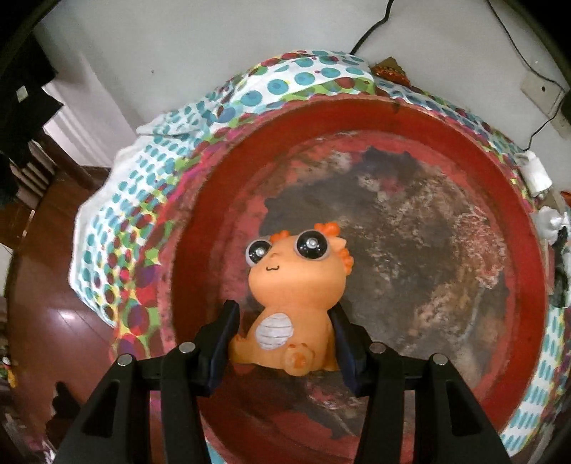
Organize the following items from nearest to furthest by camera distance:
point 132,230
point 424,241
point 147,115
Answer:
1. point 424,241
2. point 132,230
3. point 147,115

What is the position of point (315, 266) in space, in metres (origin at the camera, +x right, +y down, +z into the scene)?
(0.015, 0.009, 0.093)

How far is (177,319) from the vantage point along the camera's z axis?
0.333 feet

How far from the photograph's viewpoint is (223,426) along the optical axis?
0.271 ft

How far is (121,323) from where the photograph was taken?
0.13 meters

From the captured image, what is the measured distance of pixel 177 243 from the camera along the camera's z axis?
0.11 metres

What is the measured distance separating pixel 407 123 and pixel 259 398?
0.26 m

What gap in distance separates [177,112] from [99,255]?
1.199ft

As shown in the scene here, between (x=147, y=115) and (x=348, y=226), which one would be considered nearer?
(x=348, y=226)

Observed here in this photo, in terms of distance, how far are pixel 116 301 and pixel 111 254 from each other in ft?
0.24

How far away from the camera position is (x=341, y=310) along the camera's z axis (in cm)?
10.0

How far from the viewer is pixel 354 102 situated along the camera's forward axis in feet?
0.52

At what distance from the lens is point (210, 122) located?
0.943 feet

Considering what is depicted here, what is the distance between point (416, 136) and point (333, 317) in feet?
0.65

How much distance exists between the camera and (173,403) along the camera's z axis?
1.77 inches

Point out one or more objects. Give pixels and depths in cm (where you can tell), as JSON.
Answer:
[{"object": "round red tray", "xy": [525, 271]}, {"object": "orange big-eyed toy dragon", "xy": [298, 296], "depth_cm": 9.1}, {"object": "wooden floor", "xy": [46, 321]}]

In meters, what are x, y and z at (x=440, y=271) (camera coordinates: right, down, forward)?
(0.121, 0.019, 0.135)

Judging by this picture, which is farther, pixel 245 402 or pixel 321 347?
pixel 245 402
